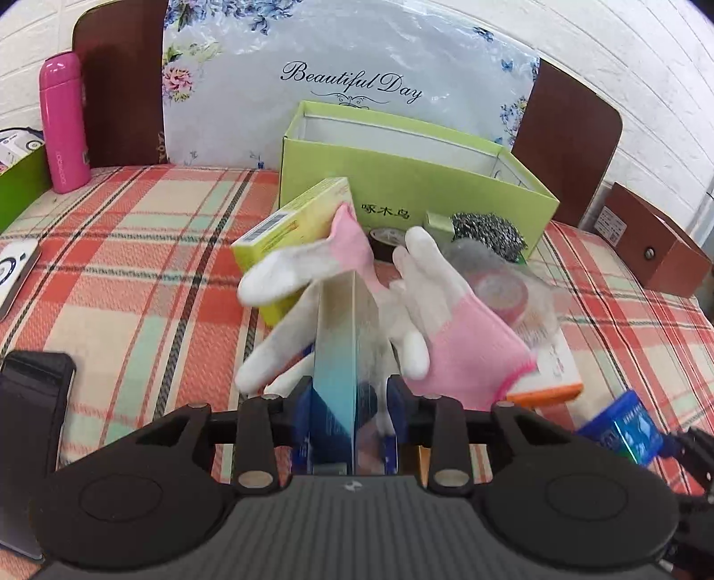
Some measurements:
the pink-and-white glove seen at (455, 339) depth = 16.6 centimeters
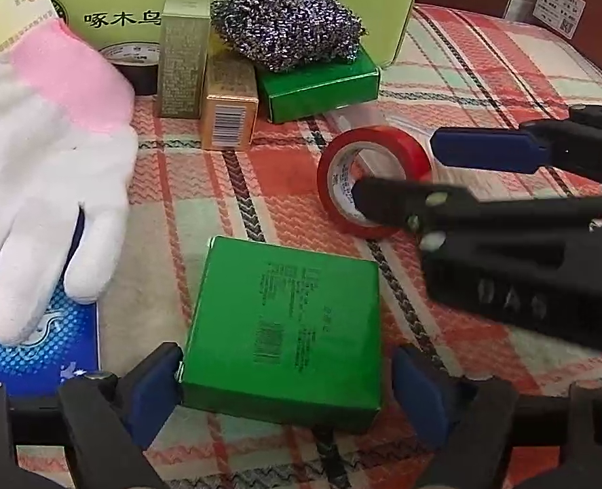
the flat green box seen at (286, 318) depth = 14.8 centimeters
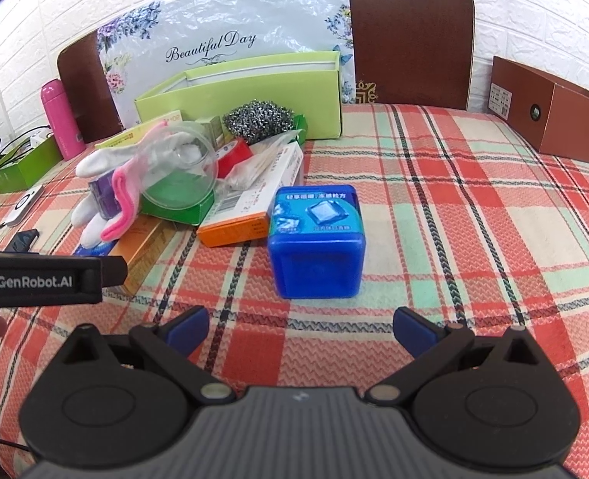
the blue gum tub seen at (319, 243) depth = 14.9 centimeters
